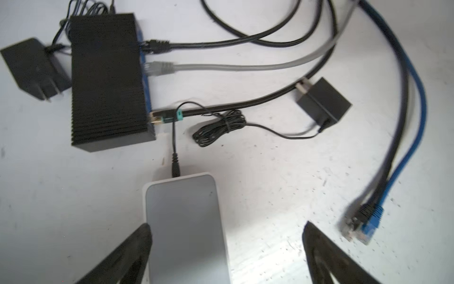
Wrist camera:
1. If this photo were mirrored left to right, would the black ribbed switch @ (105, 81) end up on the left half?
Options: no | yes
no
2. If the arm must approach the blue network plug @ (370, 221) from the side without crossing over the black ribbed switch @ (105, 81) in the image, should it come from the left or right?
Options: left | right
right
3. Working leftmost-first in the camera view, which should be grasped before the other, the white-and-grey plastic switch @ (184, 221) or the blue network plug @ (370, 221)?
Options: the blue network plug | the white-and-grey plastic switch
the white-and-grey plastic switch
